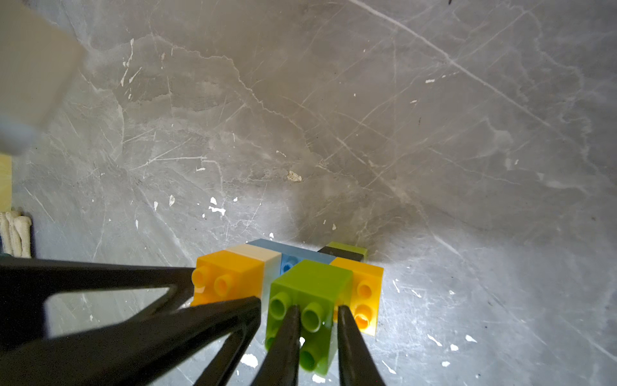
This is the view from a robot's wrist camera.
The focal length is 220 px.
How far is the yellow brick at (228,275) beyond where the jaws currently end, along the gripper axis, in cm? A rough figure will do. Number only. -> 1
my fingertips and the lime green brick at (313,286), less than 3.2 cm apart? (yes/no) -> Yes
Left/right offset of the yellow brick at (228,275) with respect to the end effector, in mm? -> left by 42
